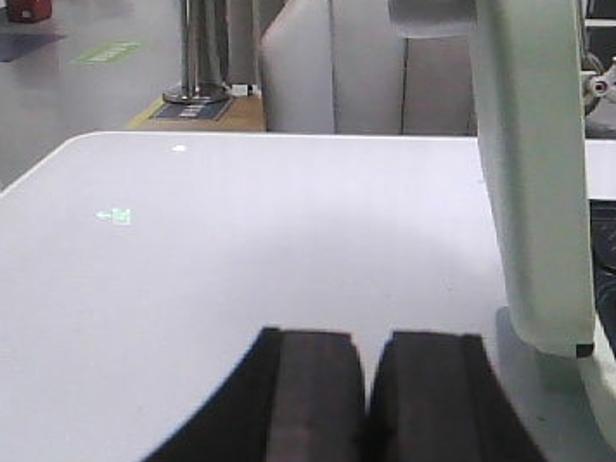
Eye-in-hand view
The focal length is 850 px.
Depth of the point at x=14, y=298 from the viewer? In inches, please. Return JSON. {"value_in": 23.1}
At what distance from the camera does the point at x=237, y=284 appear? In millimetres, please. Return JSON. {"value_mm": 599}
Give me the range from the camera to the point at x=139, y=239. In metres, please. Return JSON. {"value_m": 0.675}
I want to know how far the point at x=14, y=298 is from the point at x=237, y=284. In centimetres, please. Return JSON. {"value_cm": 14.6}
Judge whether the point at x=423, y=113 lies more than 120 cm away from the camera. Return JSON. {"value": true}
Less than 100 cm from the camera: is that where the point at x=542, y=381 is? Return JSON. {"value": true}
